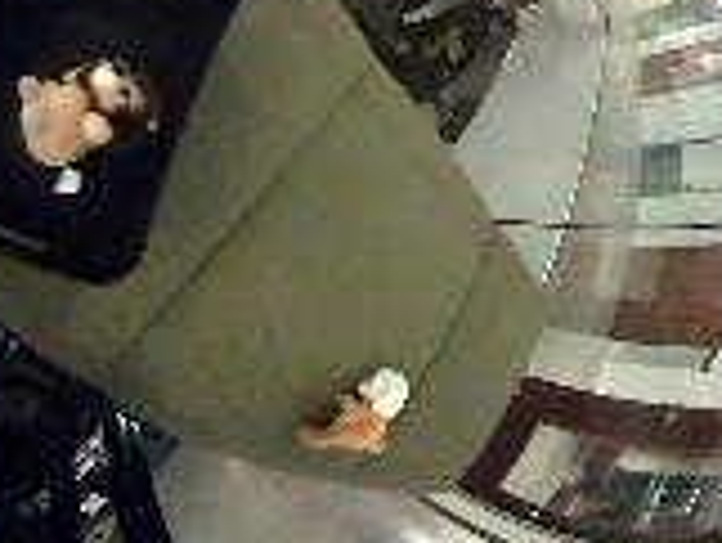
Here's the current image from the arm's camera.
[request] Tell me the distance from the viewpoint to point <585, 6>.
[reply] 3328 millimetres from the camera.
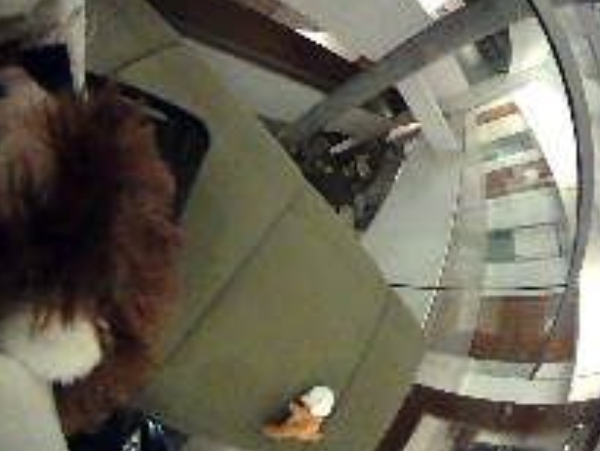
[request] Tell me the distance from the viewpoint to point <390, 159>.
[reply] 5860 millimetres from the camera.
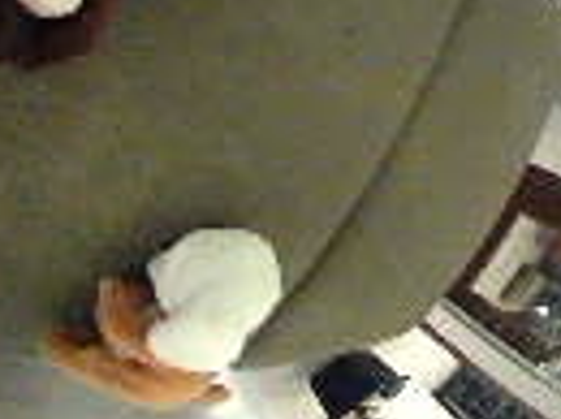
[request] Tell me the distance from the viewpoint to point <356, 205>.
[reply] 359 millimetres from the camera.
